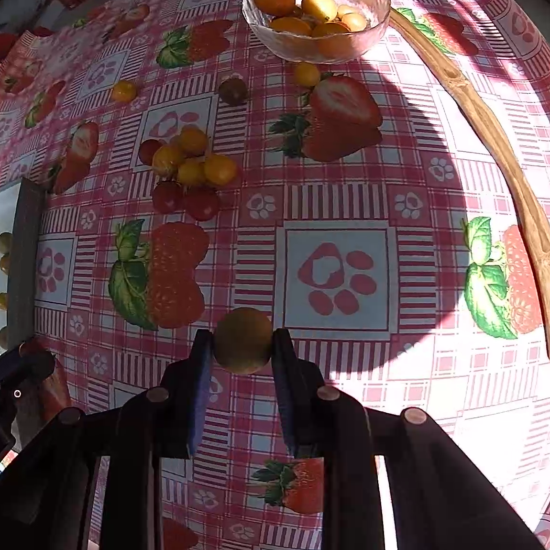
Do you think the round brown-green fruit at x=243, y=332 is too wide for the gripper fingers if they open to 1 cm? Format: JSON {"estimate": true}
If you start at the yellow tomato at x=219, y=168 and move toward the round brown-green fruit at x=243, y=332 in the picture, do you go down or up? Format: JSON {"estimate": "down"}
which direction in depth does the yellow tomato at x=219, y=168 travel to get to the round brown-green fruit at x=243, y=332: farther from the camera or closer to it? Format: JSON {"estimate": "closer"}
